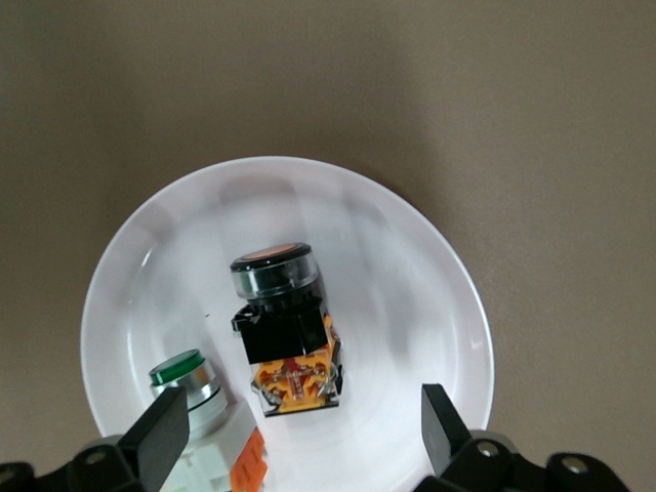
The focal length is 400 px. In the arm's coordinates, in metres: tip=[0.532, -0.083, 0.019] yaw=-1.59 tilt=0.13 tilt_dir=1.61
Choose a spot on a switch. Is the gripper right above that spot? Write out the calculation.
Switch: at (284, 330)
Where the gripper would land: (304, 391)
Error right in the picture ≈ -0.007 m
Error up in the picture ≈ 0.026 m
Picture right, in the arm's axes = (cos(yaw), sin(yaw)) = (cos(-1.59), sin(-1.59)) = (-0.019, -1.000)
Picture up, in the arm's axes = (-sin(yaw), cos(yaw)) = (1.000, -0.019)
Move = error right × picture right + error up × picture up = -0.007 × (-0.019, -1.000) + 0.026 × (1.000, -0.019) = (0.026, 0.007) m
Target = tip + move = (0.532, -0.083) + (0.026, 0.007) = (0.558, -0.076) m
Length of the move = √(0.026² + 0.007²) = 0.027 m
Lined up (within 0.02 m)? 0.027 ≥ 0.02, so no
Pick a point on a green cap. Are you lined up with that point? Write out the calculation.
Green cap: at (178, 365)
Where the gripper would land: (304, 391)
Error right in the picture ≈ -0.055 m
Error up in the picture ≈ 0.008 m
Picture right, in the arm's axes = (cos(yaw), sin(yaw)) = (cos(-1.59), sin(-1.59)) = (-0.019, -1.000)
Picture up, in the arm's axes = (-sin(yaw), cos(yaw)) = (1.000, -0.019)
Move = error right × picture right + error up × picture up = -0.055 × (-0.019, -1.000) + 0.008 × (1.000, -0.019) = (0.009, 0.055) m
Target = tip + move = (0.532, -0.083) + (0.009, 0.055) = (0.541, -0.028) m
Length of the move = √(0.009² + 0.055²) = 0.056 m
Lined up (within 0.02 m)? 0.056 ≥ 0.02, so no
